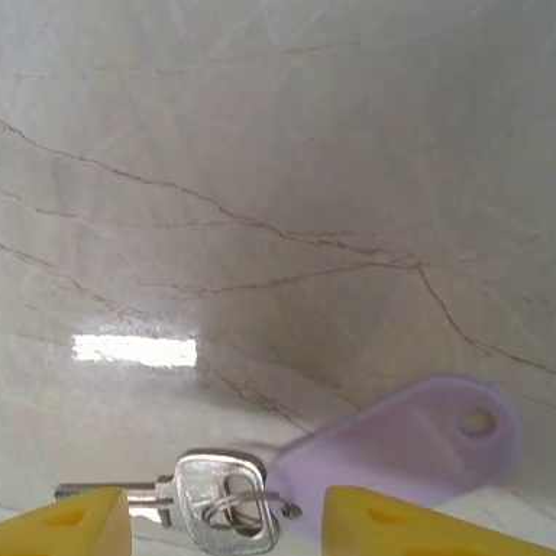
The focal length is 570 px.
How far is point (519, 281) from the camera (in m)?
0.09
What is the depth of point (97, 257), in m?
0.11
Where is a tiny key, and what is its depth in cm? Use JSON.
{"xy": [184, 501], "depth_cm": 12.1}
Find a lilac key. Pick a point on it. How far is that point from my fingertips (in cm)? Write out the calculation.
Where the fingertips would meet: at (223, 516), depth ~ 9.3 cm
Lilac key: at (442, 437), depth ~ 9.9 cm
Ahead = object depth - fingertip depth = 9.9 - 9.3 = 0.6 cm
Right of the fingertips ~ 3.8 cm
Down from the fingertips ~ -1.1 cm
Straight-line distance = sqrt(ahead**2 + right**2 + down**2) = sqrt(0.6**2 + 3.8**2 + (-1.1)**2) = 4.0 cm
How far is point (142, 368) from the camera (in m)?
0.11
